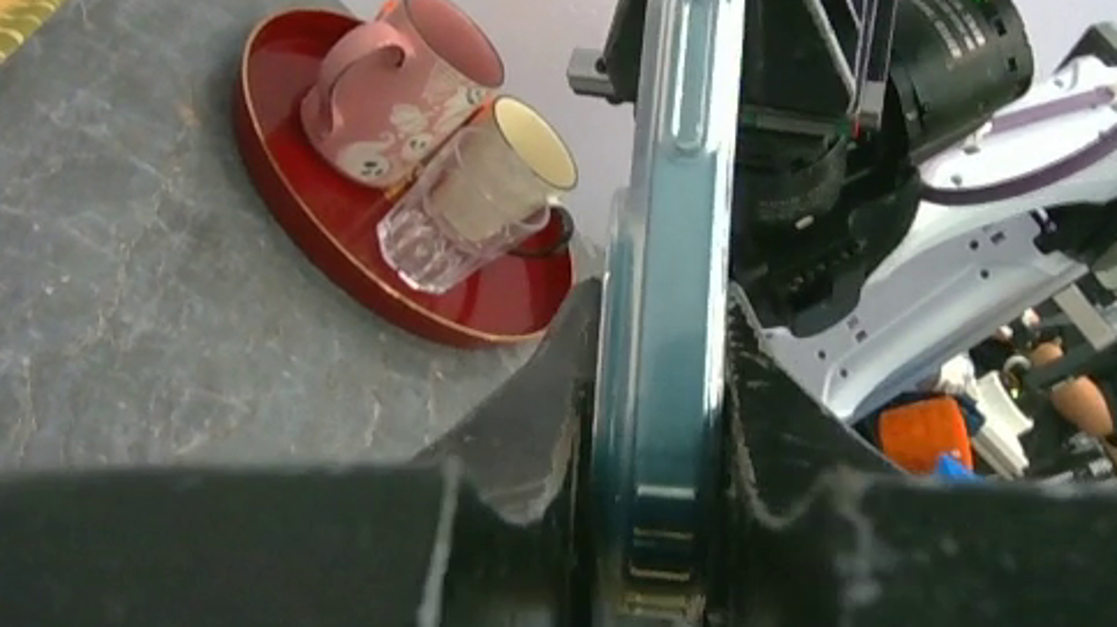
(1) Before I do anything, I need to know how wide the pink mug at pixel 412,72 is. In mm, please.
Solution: approximately 136 mm
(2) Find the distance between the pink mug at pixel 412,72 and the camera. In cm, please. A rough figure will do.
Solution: approximately 57 cm
